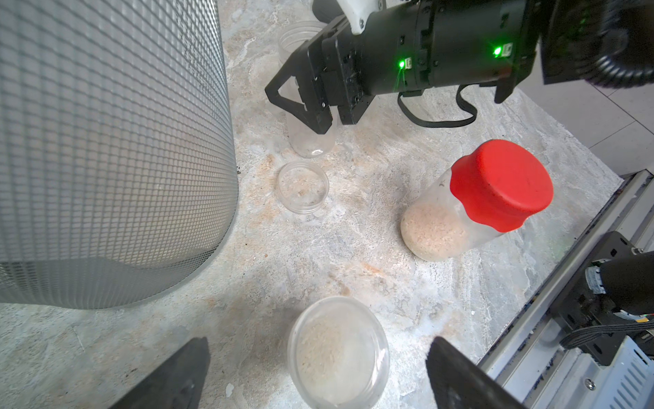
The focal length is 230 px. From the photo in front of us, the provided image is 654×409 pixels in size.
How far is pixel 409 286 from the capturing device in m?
0.267

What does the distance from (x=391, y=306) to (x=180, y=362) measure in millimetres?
224

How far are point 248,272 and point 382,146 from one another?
0.825 ft

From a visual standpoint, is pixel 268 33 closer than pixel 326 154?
No

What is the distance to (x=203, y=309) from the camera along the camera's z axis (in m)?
0.211

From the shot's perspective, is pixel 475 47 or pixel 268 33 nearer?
pixel 475 47

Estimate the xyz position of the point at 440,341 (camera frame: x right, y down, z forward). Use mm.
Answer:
(43, 49, 88)

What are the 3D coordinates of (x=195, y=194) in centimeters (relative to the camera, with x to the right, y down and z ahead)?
(-9.1, -0.6, 15.4)

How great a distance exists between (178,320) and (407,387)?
0.743 ft

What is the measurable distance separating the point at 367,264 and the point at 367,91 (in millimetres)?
171

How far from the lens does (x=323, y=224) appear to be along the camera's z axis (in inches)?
10.89

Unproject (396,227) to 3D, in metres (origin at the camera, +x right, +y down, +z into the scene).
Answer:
(0.089, 0.028, 0.299)

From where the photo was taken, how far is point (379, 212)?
0.991 feet

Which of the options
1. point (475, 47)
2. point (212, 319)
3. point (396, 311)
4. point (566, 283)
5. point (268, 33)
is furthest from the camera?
point (268, 33)

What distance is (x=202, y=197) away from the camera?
0.552 ft

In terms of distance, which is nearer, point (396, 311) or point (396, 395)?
point (396, 395)

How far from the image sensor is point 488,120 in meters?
0.445

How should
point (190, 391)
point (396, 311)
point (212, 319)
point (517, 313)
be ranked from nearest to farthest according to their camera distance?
point (190, 391), point (212, 319), point (396, 311), point (517, 313)

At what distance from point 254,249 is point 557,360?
1.217 ft

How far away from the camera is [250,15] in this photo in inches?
16.60

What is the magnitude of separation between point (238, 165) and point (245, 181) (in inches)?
0.97

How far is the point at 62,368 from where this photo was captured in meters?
0.171

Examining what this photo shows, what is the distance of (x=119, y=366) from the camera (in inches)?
7.09
